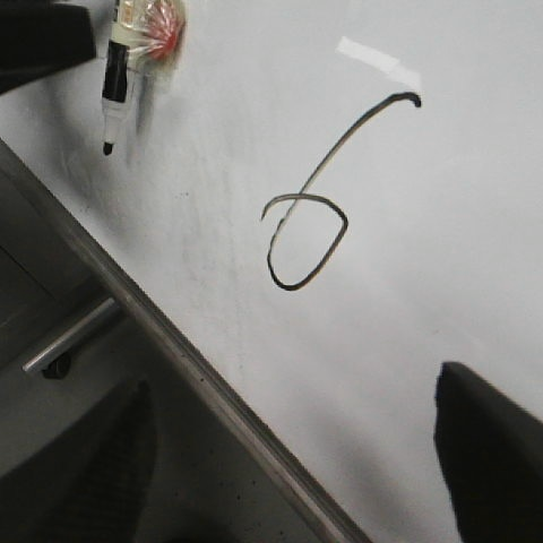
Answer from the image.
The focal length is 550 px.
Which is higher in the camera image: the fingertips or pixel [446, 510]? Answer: the fingertips
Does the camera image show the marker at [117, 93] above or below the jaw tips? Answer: above
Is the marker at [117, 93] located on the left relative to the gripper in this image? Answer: yes
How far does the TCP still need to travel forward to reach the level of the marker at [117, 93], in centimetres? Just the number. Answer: 20.2
